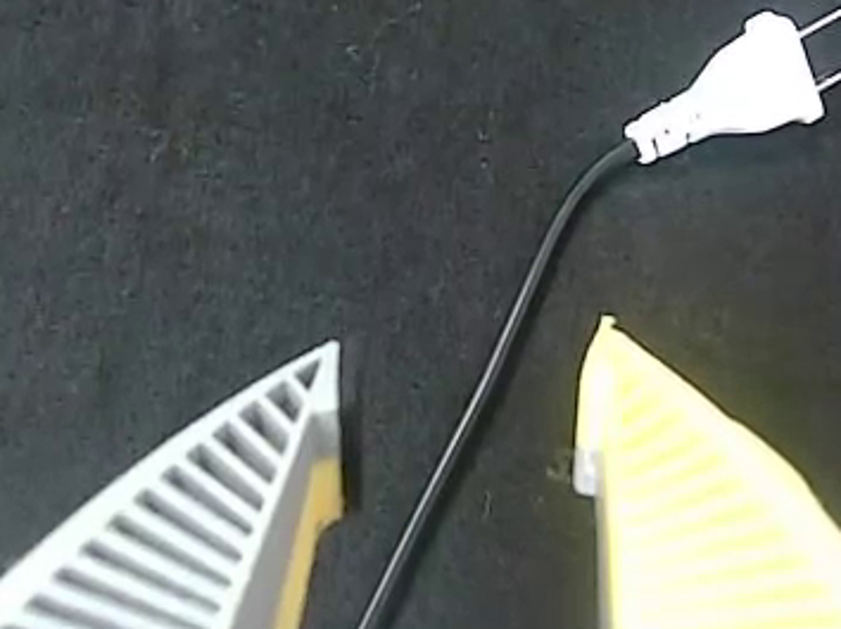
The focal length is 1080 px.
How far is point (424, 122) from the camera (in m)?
0.224
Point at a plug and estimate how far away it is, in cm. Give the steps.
Position in the image: (756, 89)
Opposite edges: (732, 42), (756, 134)
Span in pixels = sqrt((756 - 732)^2 + (134 - 42)^2) = 95 px
Physical span ≈ 1.9 cm
Depth = focal length * physical span / span in pixels = 1080 * 1.9 / 95 = 21.6 cm
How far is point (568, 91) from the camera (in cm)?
23.0
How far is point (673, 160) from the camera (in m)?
0.225
